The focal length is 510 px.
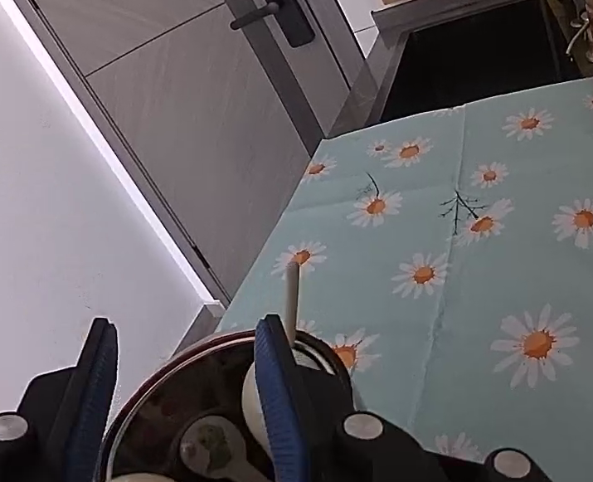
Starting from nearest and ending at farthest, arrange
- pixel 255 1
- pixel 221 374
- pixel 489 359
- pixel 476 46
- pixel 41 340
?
pixel 221 374
pixel 489 359
pixel 476 46
pixel 255 1
pixel 41 340

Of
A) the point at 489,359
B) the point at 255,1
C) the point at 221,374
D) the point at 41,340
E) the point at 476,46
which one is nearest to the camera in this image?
the point at 221,374

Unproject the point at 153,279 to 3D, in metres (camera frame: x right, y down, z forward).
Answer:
(-0.524, 0.144, 1.823)

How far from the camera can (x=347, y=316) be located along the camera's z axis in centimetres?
44.1

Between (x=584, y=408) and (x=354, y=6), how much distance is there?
1020 mm

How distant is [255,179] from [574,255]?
49.29 inches

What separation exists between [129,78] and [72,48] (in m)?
0.225

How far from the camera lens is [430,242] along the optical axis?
1.537ft

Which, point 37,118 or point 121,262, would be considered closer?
point 37,118

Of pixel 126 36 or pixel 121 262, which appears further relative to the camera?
pixel 121 262

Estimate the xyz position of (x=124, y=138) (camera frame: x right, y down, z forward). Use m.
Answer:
(-0.565, -0.343, 1.602)

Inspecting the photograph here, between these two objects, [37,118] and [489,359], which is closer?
[489,359]

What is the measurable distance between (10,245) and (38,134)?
373mm

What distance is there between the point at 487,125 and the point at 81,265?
4.520 ft

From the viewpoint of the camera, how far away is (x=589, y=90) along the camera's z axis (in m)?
0.525

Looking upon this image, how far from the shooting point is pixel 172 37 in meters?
1.296

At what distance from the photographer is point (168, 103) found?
4.787ft

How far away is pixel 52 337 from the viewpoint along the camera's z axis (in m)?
1.457

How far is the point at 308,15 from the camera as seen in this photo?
113.1 centimetres

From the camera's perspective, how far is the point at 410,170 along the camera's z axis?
0.581 meters

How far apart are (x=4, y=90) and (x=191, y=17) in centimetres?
65.2

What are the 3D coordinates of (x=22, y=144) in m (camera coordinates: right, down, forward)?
(-0.841, -0.298, 1.398)

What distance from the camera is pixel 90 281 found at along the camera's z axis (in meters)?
1.596
